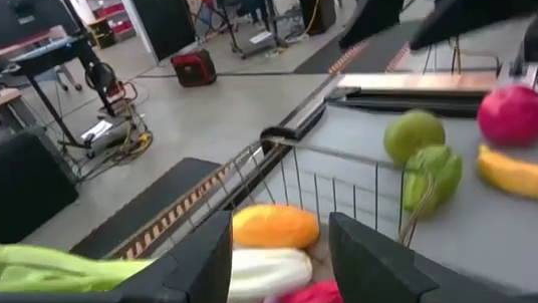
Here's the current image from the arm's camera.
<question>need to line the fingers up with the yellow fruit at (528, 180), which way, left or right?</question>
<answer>right</answer>
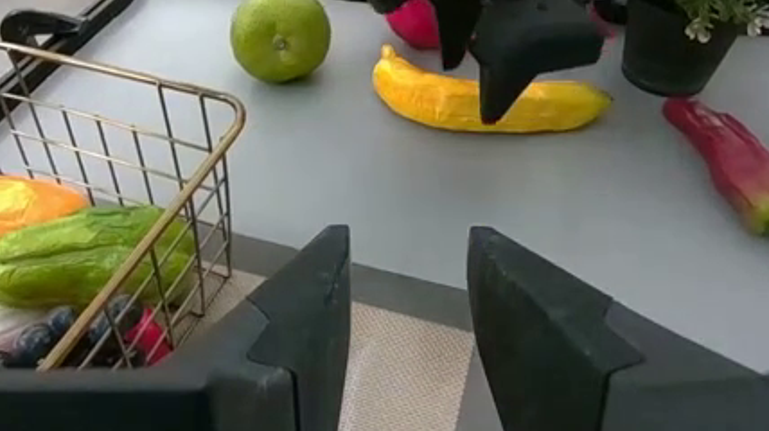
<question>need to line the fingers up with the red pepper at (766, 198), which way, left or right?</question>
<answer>right</answer>
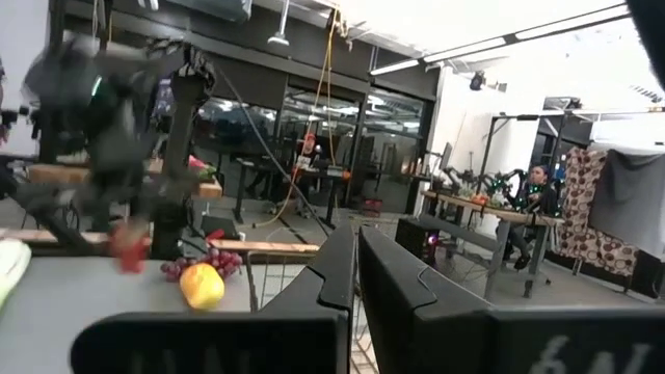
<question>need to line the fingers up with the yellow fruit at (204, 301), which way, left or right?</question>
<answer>left</answer>
